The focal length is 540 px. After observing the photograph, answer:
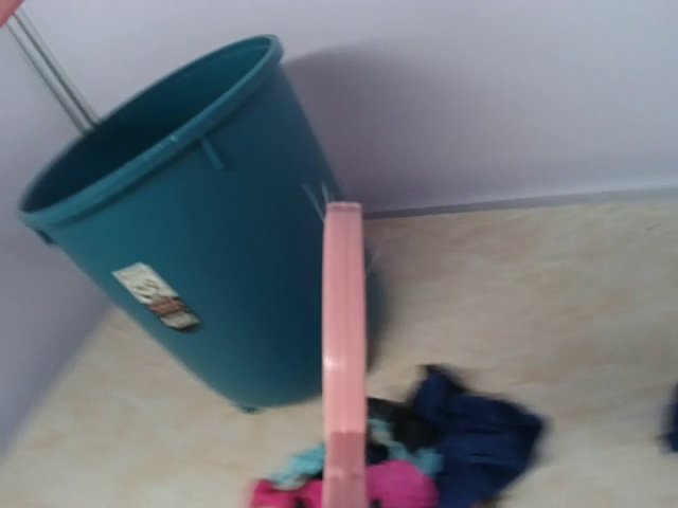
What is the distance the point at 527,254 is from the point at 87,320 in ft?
2.214

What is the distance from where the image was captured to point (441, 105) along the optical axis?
1.791ft

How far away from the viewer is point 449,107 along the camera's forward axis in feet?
1.782

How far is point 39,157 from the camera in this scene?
2.524ft

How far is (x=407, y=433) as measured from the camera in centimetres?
38.0

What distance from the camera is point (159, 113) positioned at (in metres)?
0.508

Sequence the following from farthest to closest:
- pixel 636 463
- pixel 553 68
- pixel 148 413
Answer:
pixel 148 413, pixel 553 68, pixel 636 463

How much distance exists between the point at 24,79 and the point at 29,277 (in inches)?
12.07

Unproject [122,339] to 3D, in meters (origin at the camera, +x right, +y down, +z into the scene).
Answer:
(-0.301, 0.121, 0.736)

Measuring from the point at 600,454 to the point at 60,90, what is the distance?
85.5 centimetres

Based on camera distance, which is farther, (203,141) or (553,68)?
(553,68)

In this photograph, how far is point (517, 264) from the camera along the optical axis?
49.6 centimetres

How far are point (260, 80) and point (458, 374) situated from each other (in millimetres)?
275

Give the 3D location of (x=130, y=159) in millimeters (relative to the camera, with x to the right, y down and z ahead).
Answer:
(-198, -93, 504)

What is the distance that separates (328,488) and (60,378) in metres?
0.753

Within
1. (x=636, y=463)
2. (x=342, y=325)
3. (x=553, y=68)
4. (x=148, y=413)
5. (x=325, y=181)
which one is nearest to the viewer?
(x=342, y=325)

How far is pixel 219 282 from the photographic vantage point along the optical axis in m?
0.367

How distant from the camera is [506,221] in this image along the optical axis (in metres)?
0.549

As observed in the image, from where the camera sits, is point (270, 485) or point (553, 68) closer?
point (270, 485)

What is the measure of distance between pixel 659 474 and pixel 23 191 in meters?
0.845

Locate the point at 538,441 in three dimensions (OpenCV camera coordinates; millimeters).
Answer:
(143, 131, 352)

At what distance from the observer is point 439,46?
50.0 centimetres

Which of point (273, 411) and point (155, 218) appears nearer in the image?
point (155, 218)
